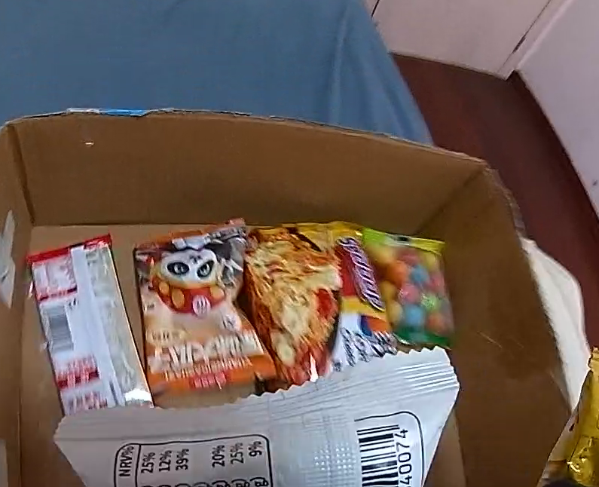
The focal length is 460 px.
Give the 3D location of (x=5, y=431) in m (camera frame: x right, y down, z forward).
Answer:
(-0.154, 0.090, 0.193)

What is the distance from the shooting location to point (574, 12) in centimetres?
154.8

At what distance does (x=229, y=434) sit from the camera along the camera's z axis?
0.249 feet

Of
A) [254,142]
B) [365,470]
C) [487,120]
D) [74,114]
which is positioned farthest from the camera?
[487,120]

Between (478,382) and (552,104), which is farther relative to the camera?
(552,104)

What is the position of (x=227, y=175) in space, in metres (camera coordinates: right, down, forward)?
(-0.044, -0.044, 0.289)

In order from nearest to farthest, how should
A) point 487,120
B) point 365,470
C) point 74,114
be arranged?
point 365,470 → point 74,114 → point 487,120

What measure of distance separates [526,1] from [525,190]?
2.718 ft

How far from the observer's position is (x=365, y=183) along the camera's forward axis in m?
0.319

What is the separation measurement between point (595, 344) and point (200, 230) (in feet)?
5.162

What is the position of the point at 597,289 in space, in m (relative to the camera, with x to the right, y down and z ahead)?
(1.128, 0.102, 1.506)

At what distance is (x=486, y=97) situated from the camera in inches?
73.53

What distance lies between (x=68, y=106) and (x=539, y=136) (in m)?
1.845

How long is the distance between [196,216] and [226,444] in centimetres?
25.2

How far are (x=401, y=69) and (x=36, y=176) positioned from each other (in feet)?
5.770

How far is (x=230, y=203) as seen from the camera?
0.311 m

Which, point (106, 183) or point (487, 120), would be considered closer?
point (106, 183)

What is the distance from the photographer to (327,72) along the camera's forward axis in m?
0.927

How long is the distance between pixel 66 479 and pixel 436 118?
1.707m

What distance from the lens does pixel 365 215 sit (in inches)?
13.75

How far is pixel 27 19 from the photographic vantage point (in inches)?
34.03

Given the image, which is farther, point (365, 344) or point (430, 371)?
point (365, 344)

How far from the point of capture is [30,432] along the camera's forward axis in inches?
8.65
